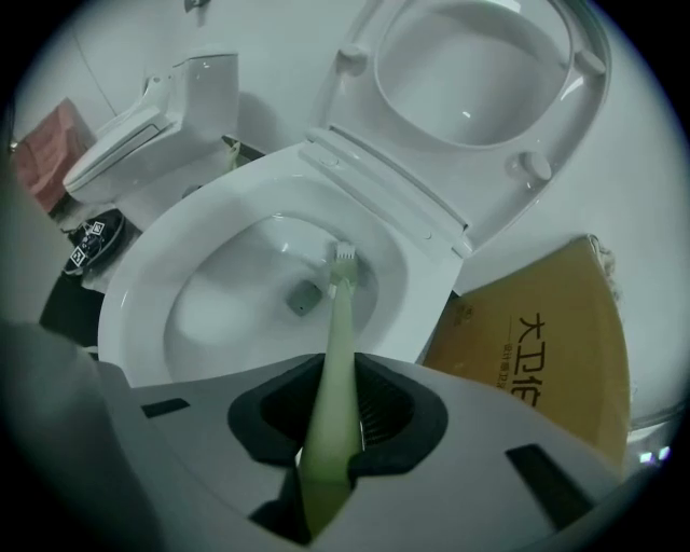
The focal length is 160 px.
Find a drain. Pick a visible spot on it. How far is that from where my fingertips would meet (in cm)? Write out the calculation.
Where the fingertips would meet: pixel (333, 348), depth ≈ 10.7 cm
Drain: pixel (303, 299), depth ≈ 41.1 cm
Ahead = object depth - fingertip depth = 41.1 - 10.7 = 30.4 cm
Right of the fingertips ≈ -9.8 cm
Down from the fingertips ≈ 1.8 cm
Straight-line distance = sqrt(ahead^2 + right^2 + down^2) = sqrt(30.4^2 + (-9.8)^2 + 1.8^2) = 32.0 cm
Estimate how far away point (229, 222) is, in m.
0.205
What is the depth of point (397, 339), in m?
0.155
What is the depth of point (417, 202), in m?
0.225
